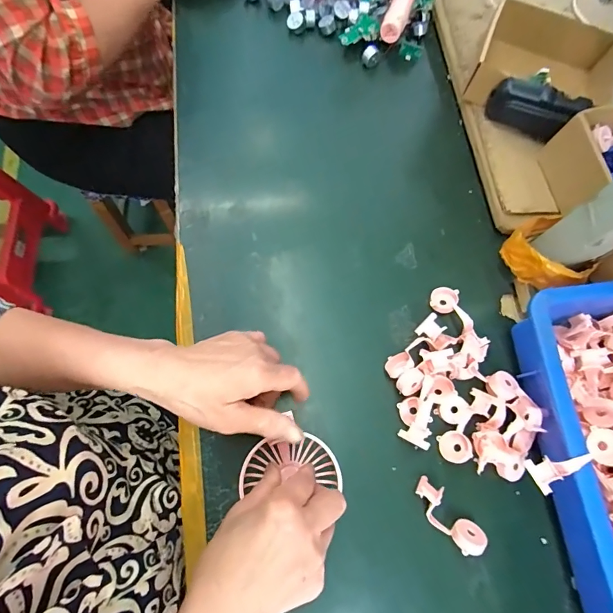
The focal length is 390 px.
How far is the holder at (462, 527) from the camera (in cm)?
35.3
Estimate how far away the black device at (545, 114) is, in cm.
46.3
